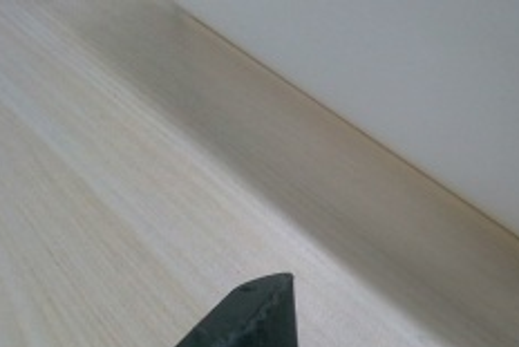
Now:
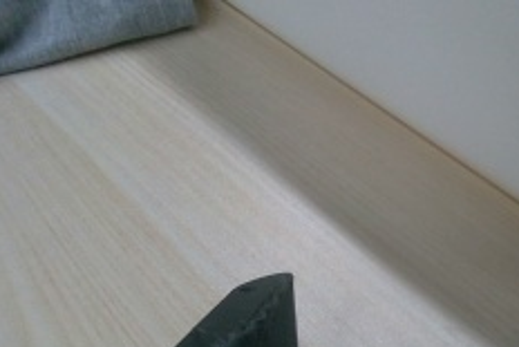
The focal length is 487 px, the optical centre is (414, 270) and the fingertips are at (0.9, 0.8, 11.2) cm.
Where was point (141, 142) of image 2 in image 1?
[134, 167]
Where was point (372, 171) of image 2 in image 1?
[350, 190]
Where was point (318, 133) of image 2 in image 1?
[300, 155]
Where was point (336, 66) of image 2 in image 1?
[315, 91]
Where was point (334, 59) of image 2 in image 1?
[313, 85]
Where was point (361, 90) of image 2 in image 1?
[339, 114]
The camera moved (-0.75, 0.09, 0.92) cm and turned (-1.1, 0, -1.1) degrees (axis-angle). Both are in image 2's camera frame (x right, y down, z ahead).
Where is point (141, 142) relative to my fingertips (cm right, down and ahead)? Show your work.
Same point in image 1: (134, 167)
Lens distortion: small
Without the rotation = (134, 167) rotated by (1.1, 0, 1.1) degrees = (135, 152)
Disparity in y = 152 - 142 = 10 px
Pixels from centre = 152 - 270 = -118 px
Depth = (focal length * move down - pixels from centre * move ahead) / disparity = (487 * 0.09 - (-118) * 0.92) / 10 = (43.83 - (-108.56)) / 10 = 152.39 / 10 = 15.2 cm
Right of the camera = (x - centre x) * depth / focal length = (141 - 414) * 15.2 / 487 = -8.5 cm
Down from the camera = (y - centre y) * depth / focal length = (142 - 270) * 15.2 / 487 = -4.0 cm
Offset = (right, down, depth) - fingertips = (-8.5, -4.0, 15.2) - (0.9, 0.8, 11.2) = (-9.4, -4.8, 4.0) cm
Between the fingers? no
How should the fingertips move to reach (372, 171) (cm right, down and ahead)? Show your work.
Same point in image 1: (350, 190)
Lens distortion: small
Without the rotation = (350, 190) rotated by (1.1, 0, 1.1) degrees = (351, 179)
Disparity in x = 351 - 372 = -21 px
Pixels from centre = 351 - 414 = -63 px
Depth = (focal length * move right - pixels from centre * move ahead) / disparity = (487 * (-0.75) - (-63) * 0.92) / (-21) = (-365.25 - (-57.96)) / (-21) = -307.29 / (-21) = 14.6 cm
Right of the camera = (x - centre x) * depth / focal length = (372 - 414) * 14.6 / 487 = -1.3 cm
Down from the camera = (y - centre y) * depth / focal length = (171 - 270) * 14.6 / 487 = -3.0 cm
Offset = (right, down, depth) - fingertips = (-1.3, -3.0, 14.6) - (0.9, 0.8, 11.2) = (-2.2, -3.8, 3.4) cm
Between the fingers? no
